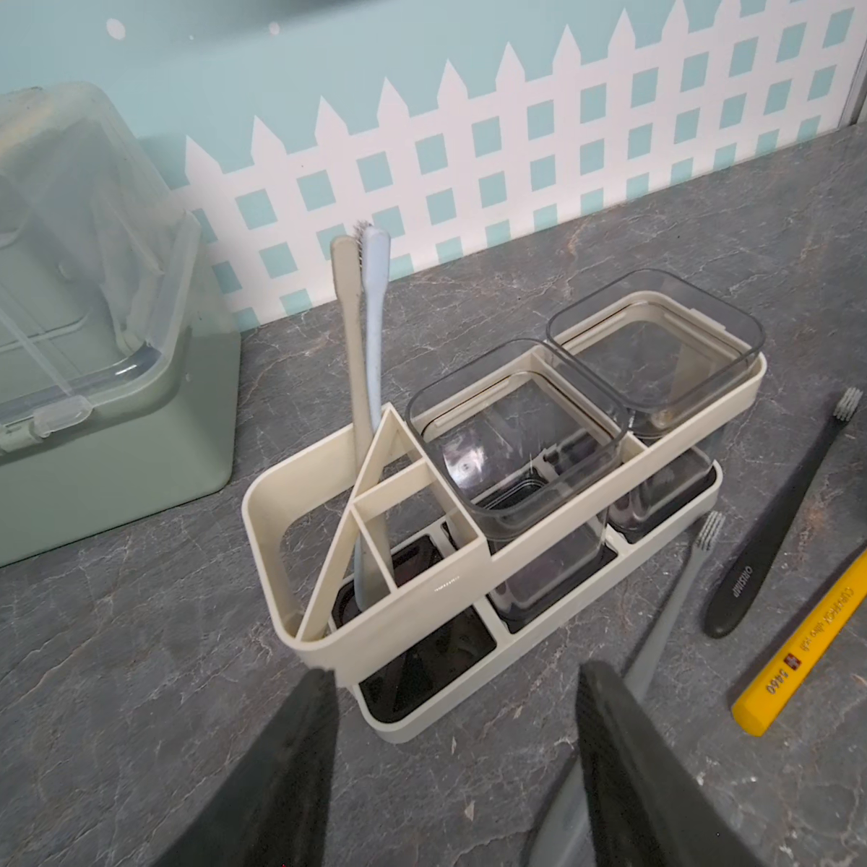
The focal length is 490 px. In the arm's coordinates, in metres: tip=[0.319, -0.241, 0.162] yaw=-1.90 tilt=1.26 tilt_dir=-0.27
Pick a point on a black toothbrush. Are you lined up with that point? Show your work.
Black toothbrush: at (743, 579)
Going straight down, the gripper lands at: (517, 825)
Gap right in the picture ≈ 0.124 m
Gap up in the picture ≈ 0.090 m
Picture right, in the arm's axes = (cos(yaw), sin(yaw)) = (cos(-1.90), sin(-1.90)) = (-0.323, -0.946)
Picture up, in the arm's axes = (-sin(yaw), cos(yaw)) = (0.946, -0.323)
Move = gap right · picture right + gap up · picture up = 0.124 · (-0.323, -0.946) + 0.090 · (0.946, -0.323) = (0.045, -0.146) m
Target = tip + move = (0.319, -0.241) + (0.045, -0.146) = (0.364, -0.387) m
Length of the move = √(0.045² + (-0.146)²) = 0.153 m
Lined up (within 0.02 m)? 0.153 ≥ 0.02, so no
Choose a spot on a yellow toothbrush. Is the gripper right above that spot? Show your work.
Yellow toothbrush: at (782, 675)
Going straight down, the gripper lands at: (517, 825)
Gap right in the picture ≈ 0.122 m
Gap up in the picture ≈ 0.046 m
Picture right, in the arm's axes = (cos(yaw), sin(yaw)) = (cos(-1.90), sin(-1.90)) = (-0.323, -0.946)
Picture up, in the arm's axes = (-sin(yaw), cos(yaw)) = (0.946, -0.323)
Move = gap right · picture right + gap up · picture up = 0.122 · (-0.323, -0.946) + 0.046 · (0.946, -0.323) = (0.004, -0.130) m
Target = tip + move = (0.319, -0.241) + (0.004, -0.130) = (0.323, -0.371) m
Length of the move = √(0.004² + (-0.130)²) = 0.130 m
Lined up (within 0.02 m)? 0.130 ≥ 0.02, so no
